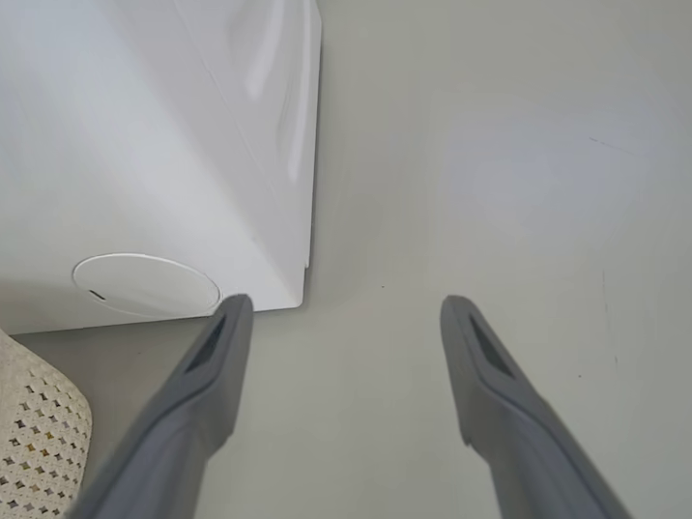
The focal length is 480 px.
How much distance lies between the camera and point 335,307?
40.2 centimetres

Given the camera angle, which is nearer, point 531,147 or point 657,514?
point 657,514

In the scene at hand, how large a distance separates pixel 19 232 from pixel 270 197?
0.161 meters

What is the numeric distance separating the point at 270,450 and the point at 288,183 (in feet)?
0.677

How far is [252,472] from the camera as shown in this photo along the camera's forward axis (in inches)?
13.82

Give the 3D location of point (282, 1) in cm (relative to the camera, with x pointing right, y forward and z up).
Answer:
(-5.9, 42.9, 24.2)

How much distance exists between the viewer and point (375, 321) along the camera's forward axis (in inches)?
15.27

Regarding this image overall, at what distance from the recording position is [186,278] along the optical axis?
1.130ft

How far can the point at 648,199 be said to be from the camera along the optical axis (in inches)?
15.04

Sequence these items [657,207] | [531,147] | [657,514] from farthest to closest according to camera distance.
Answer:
1. [531,147]
2. [657,207]
3. [657,514]

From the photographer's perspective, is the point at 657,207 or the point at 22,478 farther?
the point at 657,207

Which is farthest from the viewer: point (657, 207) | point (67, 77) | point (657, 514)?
point (657, 207)

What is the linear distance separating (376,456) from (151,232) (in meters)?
0.213

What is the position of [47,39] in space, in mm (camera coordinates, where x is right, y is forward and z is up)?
(-116, 174, 86)

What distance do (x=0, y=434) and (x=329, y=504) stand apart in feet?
0.700

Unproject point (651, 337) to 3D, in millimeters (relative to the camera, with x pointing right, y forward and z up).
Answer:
(208, 330, -53)

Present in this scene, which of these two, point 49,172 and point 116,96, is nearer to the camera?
point 116,96

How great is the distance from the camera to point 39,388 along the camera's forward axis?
329mm

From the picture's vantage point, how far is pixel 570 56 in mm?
483

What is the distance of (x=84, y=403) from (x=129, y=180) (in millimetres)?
234

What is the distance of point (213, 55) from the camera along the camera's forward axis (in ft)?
0.854

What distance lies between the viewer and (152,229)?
0.948 feet

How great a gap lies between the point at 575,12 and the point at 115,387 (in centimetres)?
60.7
